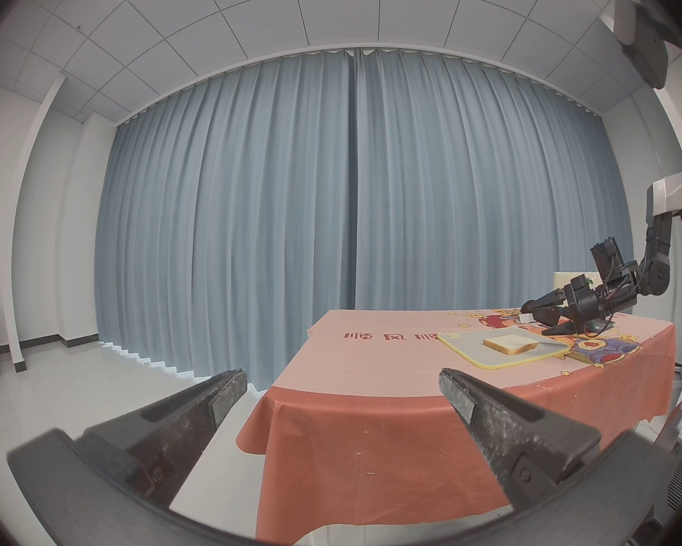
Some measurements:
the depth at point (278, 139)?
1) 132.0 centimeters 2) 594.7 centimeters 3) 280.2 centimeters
1) 132.0 centimeters

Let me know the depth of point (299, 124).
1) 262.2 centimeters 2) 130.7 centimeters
2) 130.7 centimeters

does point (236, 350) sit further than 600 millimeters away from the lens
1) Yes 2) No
1) Yes

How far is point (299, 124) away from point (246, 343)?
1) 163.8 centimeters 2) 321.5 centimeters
1) 163.8 centimeters

